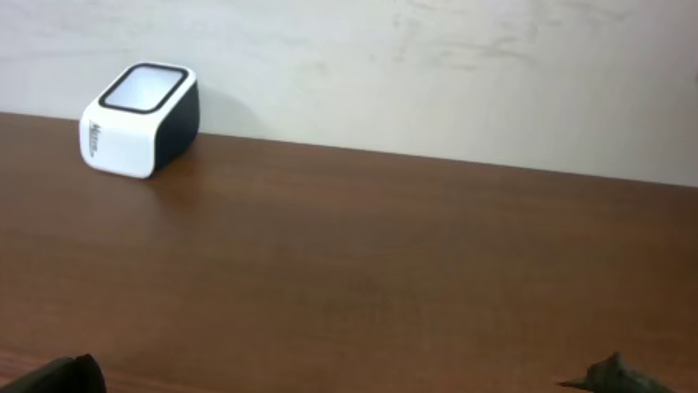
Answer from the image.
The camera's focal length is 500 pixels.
* **farthest of point (x=3, y=319) and point (x=313, y=128):** point (x=313, y=128)
* **est. distance point (x=167, y=79) to point (x=406, y=45) (mm):** 268
* **distance from camera to point (x=618, y=47) (mm):** 546
